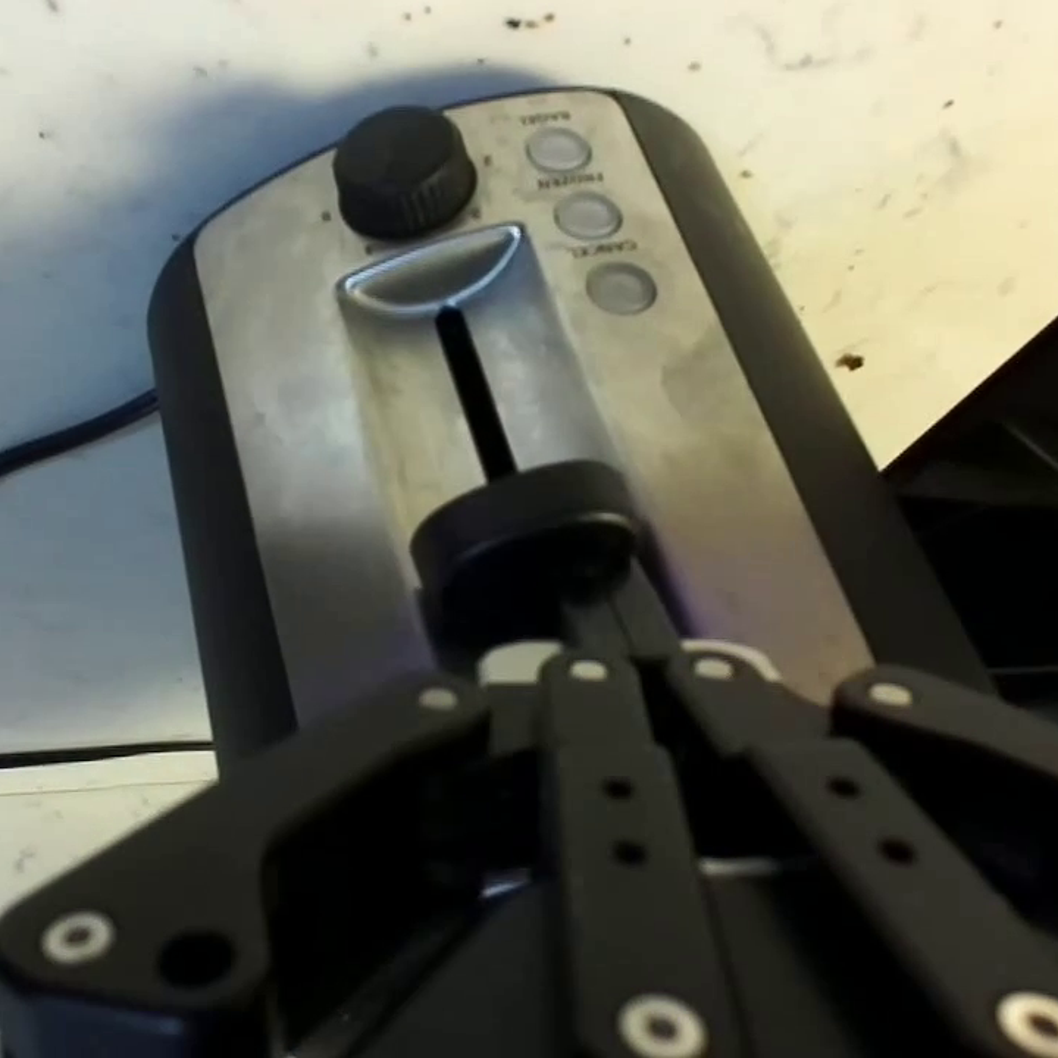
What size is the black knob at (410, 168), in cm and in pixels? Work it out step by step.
True size ~ 2.6 cm
Endpoints: (338, 193), (466, 150)
Size in the image = sqrt((466 - 338)**2 + (193 - 150)**2) = 135 px
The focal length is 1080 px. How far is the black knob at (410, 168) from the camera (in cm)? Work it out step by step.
Distance = focal length * true size / size in the image = 1080 * 2.6 / 135 = 20.8 cm
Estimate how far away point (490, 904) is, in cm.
9.3
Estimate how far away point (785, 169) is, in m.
0.296
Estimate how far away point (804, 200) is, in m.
0.308
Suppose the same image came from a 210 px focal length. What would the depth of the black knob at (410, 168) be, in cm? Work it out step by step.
Distance = focal length * true size / size in the image = 210 * 2.6 / 135 = 4.0 cm
